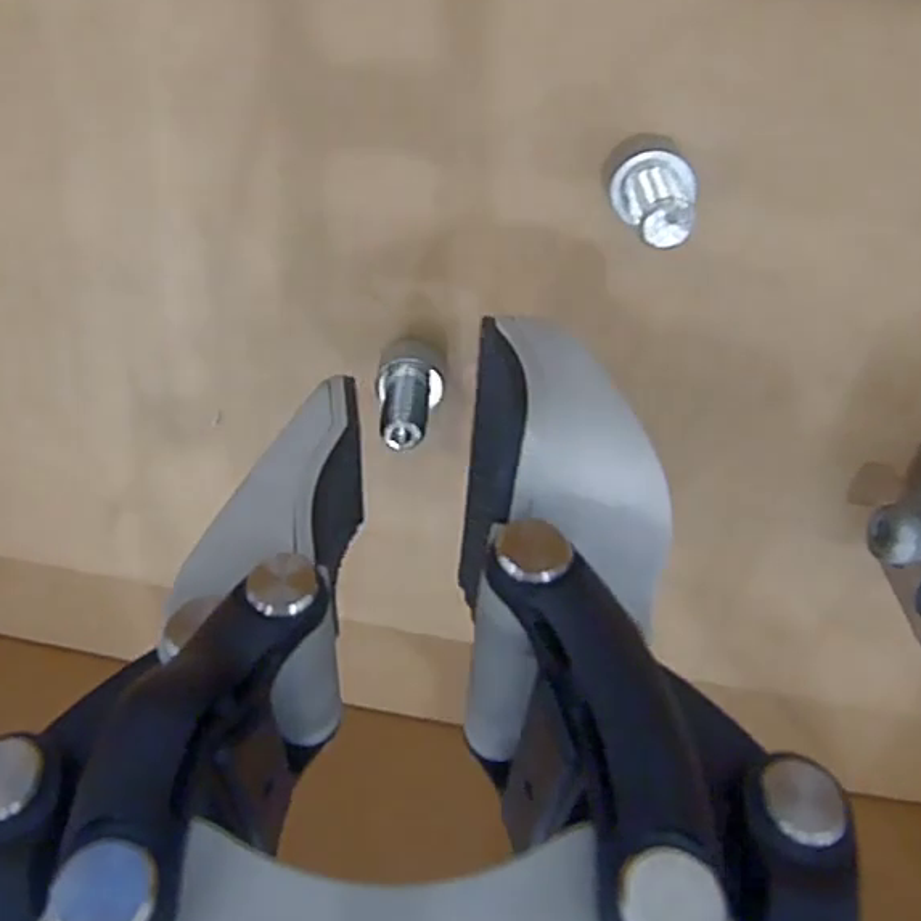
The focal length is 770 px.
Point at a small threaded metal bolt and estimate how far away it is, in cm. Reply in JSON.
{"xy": [650, 182], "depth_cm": 10.9}
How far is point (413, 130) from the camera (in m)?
0.116
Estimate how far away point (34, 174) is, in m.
0.128
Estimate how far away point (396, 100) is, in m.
0.114
